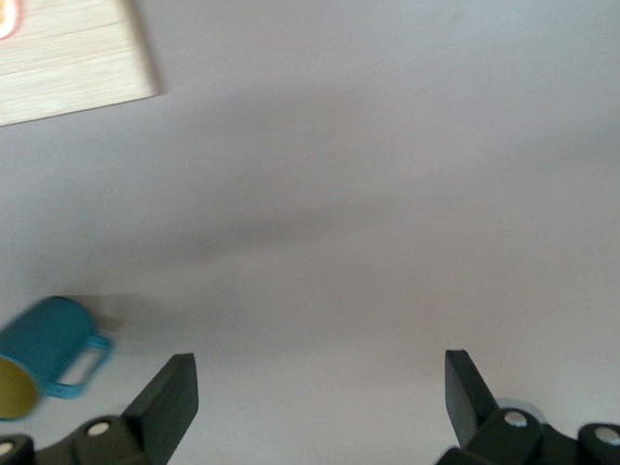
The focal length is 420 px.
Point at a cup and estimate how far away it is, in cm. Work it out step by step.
Pixel: (40, 344)
Endpoints: (11, 322), (68, 398)
Apparent size = √((68 − 11)² + (398 − 322)²) = 95 px
Real size ≈ 9.1 cm
Distance = focal length × real size ÷ apparent size = 420 × 9.1 ÷ 95 = 40.2 cm
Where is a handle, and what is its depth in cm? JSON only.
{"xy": [65, 391], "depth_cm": 40.4}
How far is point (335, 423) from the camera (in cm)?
51.3
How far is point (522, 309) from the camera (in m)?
0.46
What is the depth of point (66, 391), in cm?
40.6
